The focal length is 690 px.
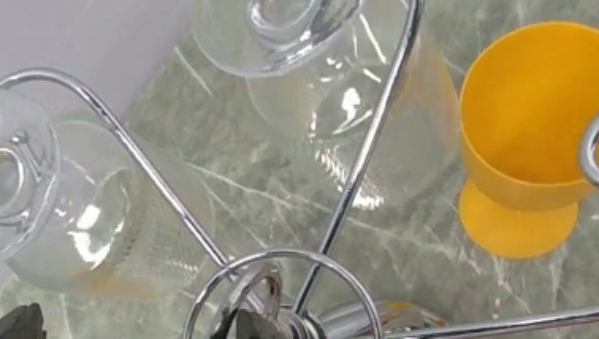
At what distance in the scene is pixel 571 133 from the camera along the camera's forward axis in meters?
0.414

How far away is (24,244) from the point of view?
20.5cm

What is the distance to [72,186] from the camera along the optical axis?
0.707ft

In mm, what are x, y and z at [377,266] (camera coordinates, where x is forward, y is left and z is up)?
(515, -55, -72)

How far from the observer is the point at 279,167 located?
556 millimetres

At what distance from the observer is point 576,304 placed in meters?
0.483

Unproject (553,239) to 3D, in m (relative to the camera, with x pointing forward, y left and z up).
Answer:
(0.498, -0.167, -0.049)

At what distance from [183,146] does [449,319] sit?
251 mm

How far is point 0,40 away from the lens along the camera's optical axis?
46.0cm

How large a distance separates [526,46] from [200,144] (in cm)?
27.7

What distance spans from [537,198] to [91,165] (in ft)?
0.788

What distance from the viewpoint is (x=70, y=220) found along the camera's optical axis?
0.718 ft

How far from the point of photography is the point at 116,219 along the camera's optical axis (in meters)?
0.230

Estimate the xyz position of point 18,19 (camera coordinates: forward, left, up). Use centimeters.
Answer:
(46.5, 19.7, 10.6)

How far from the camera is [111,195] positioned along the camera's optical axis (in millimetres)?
228

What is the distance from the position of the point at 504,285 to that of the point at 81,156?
357 mm
